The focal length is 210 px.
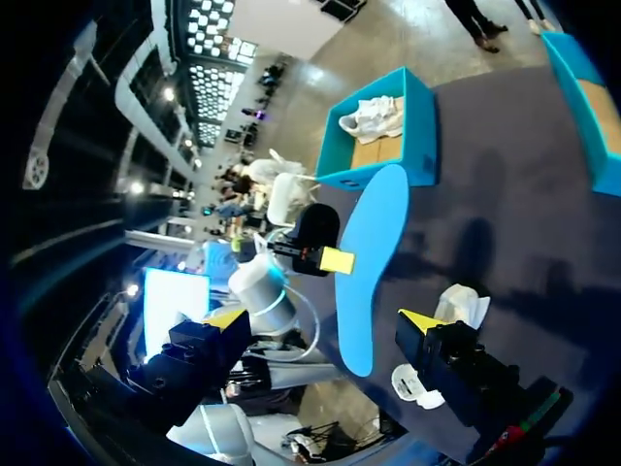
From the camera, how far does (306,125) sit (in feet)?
10.979

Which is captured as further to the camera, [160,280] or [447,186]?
[160,280]

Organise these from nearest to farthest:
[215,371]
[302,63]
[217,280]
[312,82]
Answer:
[215,371] → [217,280] → [312,82] → [302,63]

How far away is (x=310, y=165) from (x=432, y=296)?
285.8 centimetres

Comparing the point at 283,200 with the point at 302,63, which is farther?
the point at 302,63

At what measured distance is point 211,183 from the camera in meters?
6.185

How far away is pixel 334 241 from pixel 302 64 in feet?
21.581

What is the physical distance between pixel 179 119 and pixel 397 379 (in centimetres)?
851.7

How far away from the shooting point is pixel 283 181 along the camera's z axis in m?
1.572

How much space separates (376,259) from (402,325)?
0.295 feet

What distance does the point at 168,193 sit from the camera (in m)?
5.500

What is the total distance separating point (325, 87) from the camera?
2.950m

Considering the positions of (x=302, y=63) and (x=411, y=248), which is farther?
(x=302, y=63)

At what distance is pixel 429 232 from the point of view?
440 mm

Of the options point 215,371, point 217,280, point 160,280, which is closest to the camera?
point 215,371

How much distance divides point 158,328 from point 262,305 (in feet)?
5.508

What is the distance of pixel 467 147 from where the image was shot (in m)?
0.357

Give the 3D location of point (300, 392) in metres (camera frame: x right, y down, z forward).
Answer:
(-0.332, 2.136, 2.236)

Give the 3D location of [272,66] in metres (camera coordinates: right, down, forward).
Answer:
(-1.843, -6.098, 5.143)

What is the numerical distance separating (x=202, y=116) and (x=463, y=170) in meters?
8.395

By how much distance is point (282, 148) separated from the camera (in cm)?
416.3

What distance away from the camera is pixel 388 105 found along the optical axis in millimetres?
463

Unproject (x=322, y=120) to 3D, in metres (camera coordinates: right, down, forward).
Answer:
(-0.025, -1.847, 2.827)
